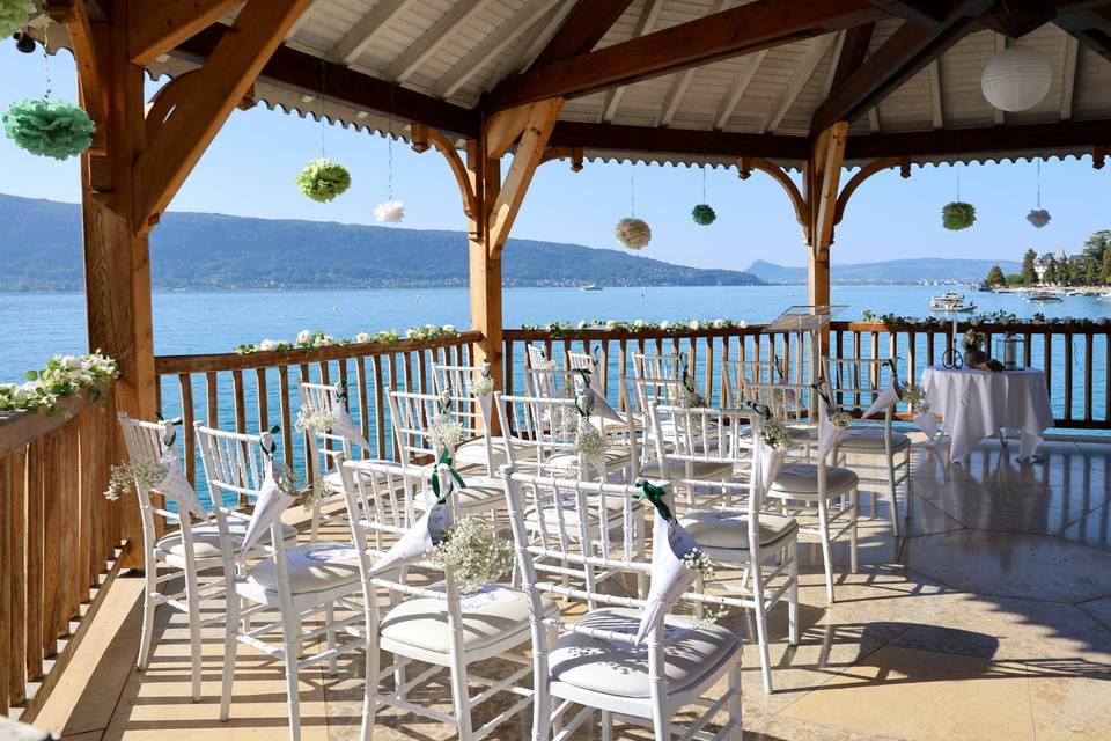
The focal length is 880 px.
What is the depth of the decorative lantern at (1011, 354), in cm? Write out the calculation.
Edge pixels: (1014, 333), (1011, 370)
True size ≈ 29.9 cm
Apparent size = √((1014 - 1011)² + (370 - 333)²) = 37 px
Distance = focal length · true size / apparent size = 880 · 29.9 / 37 = 711.1 cm
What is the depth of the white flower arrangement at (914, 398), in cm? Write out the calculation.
Edge pixels: (905, 382), (923, 412)
True size ≈ 21.6 cm
Apparent size = √((923 - 905)² + (412 - 382)²) = 35 px
Distance = focal length · true size / apparent size = 880 · 21.6 / 35 = 543.1 cm
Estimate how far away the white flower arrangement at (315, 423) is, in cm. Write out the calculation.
Edge pixels: (296, 421), (334, 421)
True size ≈ 17.5 cm
Apparent size = 334 - 296 = 38 px
Distance = focal length · true size / apparent size = 880 · 17.5 / 38 = 405.3 cm
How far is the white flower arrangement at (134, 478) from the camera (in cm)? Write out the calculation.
Edge pixels: (105, 486), (168, 472)
True size ≈ 22.0 cm
Apparent size = √((168 - 105)² + (486 - 472)²) = 65 px
Distance = focal length · true size / apparent size = 880 · 22.0 / 65 = 297.8 cm
